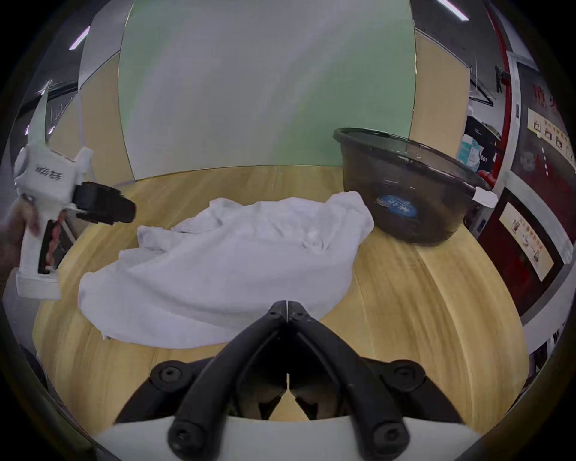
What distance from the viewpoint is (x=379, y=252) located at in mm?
253

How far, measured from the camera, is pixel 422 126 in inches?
17.97

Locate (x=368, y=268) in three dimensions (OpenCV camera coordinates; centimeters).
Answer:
(11.9, 5.5, 23.0)

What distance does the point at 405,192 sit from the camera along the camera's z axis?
0.207 m

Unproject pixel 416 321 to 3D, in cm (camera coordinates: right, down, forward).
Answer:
(16.5, 11.6, 15.7)

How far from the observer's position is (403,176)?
7.53 inches

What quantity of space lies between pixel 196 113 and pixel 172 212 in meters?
0.360

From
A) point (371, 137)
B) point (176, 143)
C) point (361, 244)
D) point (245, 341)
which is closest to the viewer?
point (245, 341)

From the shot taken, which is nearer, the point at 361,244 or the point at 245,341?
the point at 245,341

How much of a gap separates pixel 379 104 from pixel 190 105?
62.9cm

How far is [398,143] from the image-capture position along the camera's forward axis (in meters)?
0.401

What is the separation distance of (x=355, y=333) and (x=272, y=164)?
54.3cm

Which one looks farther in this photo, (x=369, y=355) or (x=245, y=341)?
(x=369, y=355)

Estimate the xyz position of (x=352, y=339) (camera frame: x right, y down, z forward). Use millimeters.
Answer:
(70, 119, 154)

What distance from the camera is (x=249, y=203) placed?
362 millimetres

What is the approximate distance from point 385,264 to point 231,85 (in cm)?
61.9

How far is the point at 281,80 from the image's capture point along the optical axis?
1.253 ft

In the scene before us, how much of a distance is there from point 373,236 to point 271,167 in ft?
1.291

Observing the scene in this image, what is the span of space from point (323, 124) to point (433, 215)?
429 millimetres

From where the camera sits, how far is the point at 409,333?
0.483 feet

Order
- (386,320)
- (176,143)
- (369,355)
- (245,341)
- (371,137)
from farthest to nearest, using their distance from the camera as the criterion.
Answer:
(176,143)
(371,137)
(386,320)
(369,355)
(245,341)

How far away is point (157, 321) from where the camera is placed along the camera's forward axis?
0.468 feet

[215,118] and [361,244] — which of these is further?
[215,118]
